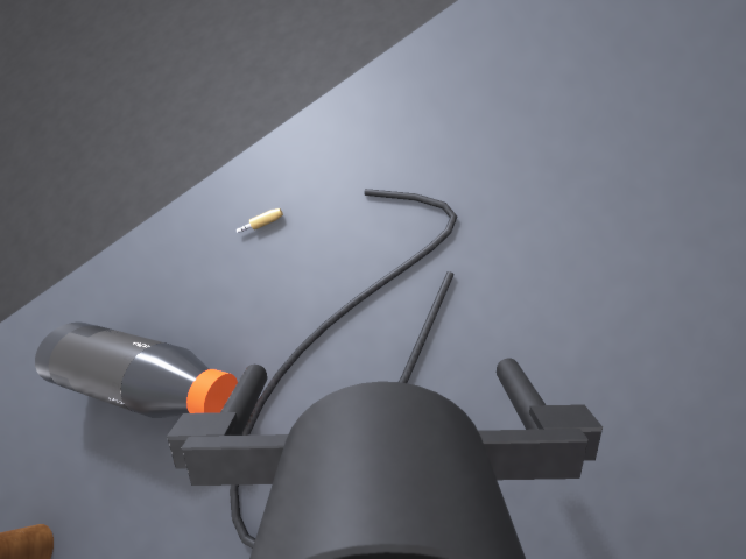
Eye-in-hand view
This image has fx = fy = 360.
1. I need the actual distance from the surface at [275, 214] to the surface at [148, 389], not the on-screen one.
15.1 cm.
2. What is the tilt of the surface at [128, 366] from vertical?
80°.
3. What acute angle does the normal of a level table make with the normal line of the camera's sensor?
27°.
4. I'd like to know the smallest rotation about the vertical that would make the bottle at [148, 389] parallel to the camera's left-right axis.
14°.
